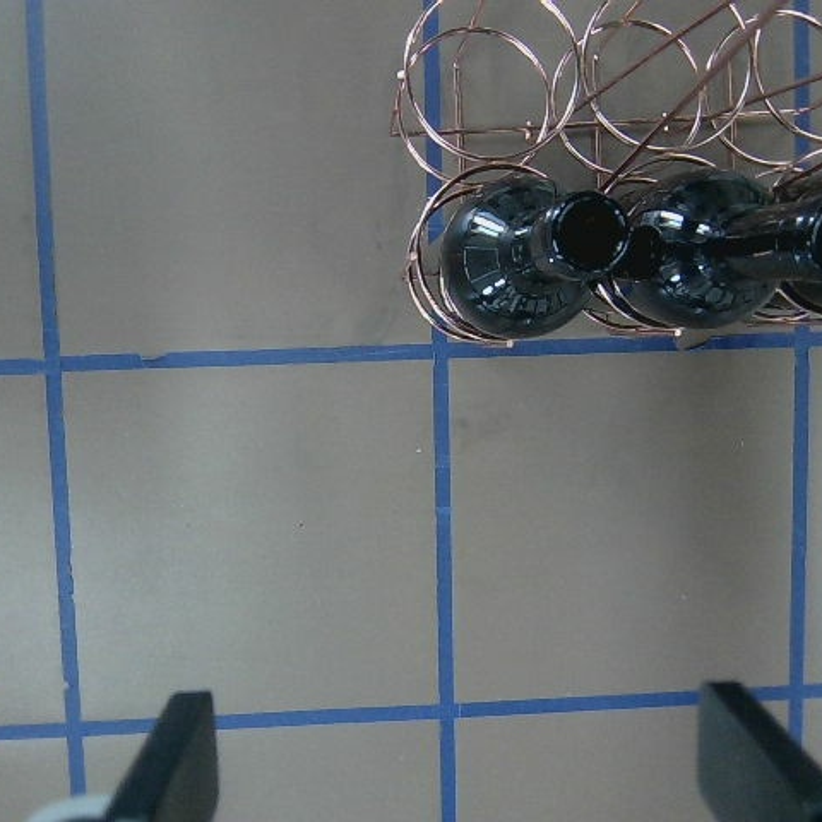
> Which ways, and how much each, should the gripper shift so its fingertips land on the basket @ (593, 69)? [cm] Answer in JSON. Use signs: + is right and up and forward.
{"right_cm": 11.3, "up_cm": 24.1, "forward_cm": 35.9}
